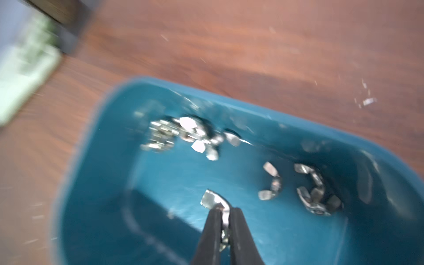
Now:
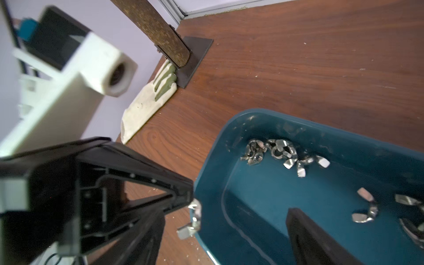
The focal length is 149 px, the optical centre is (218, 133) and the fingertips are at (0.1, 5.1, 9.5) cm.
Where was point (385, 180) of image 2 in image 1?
[286, 151]
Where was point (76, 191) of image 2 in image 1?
out of view
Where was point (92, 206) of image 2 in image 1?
out of view
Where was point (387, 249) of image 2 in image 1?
[286, 221]
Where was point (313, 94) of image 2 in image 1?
[226, 60]
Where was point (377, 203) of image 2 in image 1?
[280, 176]
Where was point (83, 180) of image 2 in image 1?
out of view
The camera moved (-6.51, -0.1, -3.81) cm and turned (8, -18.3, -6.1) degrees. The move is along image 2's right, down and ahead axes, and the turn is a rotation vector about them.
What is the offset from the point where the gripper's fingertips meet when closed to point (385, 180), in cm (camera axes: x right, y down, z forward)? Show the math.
Same point in image 1: (286, 151)
Lens distortion: small
Corrected for the turn = (286, 151) rotated by (-8, 18.3, 6.1) degrees = (356, 192)
Shift in x = 356 - 385 = -29 px
Pixels from centre = 356 - 218 = 138 px
Depth = (focal length × move right - pixels from centre × move ahead) / shift = (149 × (-6.51) - 138 × (-3.81)) / (-29) = (-969.99 - (-525.78)) / (-29) = -444.21 / (-29) = 15.3 cm
Right of the camera ≈ 17.2 cm
Down from the camera ≈ 4.5 cm
Offset = (right, down, depth) - fingertips = (17.2, 4.5, 15.3) - (0.1, 5.1, 9.5) = (17.1, -0.6, 5.8) cm
Between the fingers? no
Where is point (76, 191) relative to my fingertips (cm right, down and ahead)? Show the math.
Same point in image 1: out of view, so can't triangulate
Estimated depth ≈ 9.2 cm
Right of the camera ≈ -8.8 cm
Down from the camera ≈ 3.4 cm
Offset = (right, down, depth) - fingertips = (-8.8, 3.4, 9.2) - (0.1, 5.1, 9.5) = (-8.9, -1.7, -0.3) cm
Between the fingers? no
